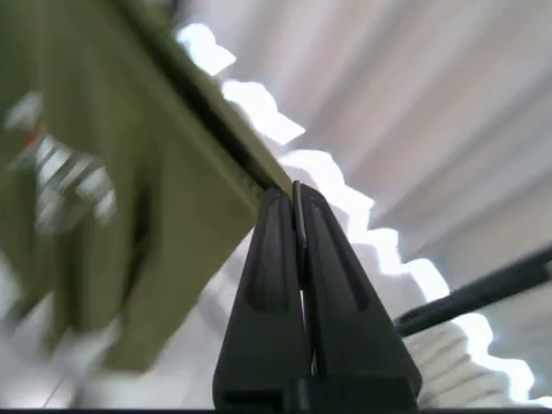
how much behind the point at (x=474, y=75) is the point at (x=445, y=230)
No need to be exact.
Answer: ~21cm
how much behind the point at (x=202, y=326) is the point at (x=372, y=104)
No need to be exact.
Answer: ~25cm
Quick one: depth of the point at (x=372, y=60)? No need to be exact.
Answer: ~118cm
